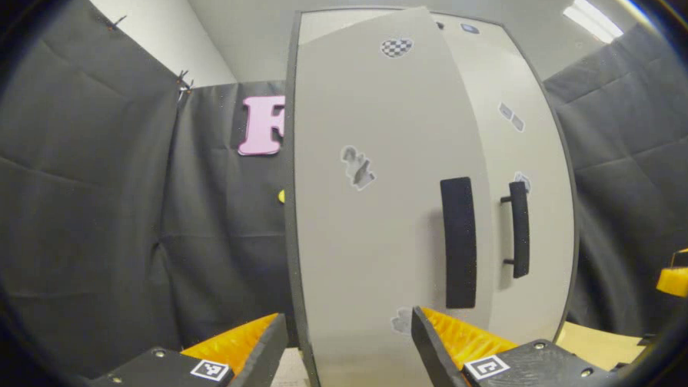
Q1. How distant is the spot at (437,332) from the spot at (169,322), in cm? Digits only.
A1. 123.1

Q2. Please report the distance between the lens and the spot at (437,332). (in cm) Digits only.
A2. 11.0

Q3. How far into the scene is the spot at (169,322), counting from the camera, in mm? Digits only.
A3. 766

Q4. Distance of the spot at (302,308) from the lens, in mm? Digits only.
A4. 322

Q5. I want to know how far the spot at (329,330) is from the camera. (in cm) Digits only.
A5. 30.3

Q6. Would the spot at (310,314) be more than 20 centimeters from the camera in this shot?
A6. yes

